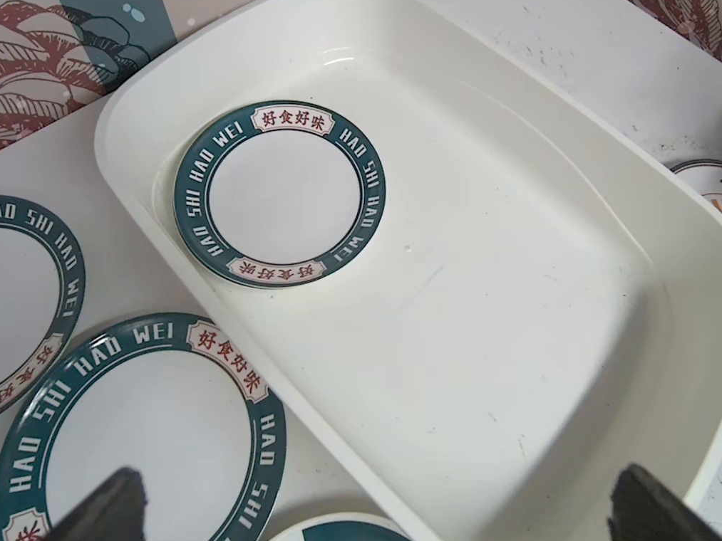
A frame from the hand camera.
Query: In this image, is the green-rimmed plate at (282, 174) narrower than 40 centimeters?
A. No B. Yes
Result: B
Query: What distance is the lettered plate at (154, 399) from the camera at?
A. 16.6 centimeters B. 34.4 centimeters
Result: B
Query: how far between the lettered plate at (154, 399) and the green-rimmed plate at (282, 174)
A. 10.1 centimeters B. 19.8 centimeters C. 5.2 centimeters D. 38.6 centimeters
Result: B
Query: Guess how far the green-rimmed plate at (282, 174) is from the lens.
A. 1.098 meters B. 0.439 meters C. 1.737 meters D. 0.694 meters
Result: B
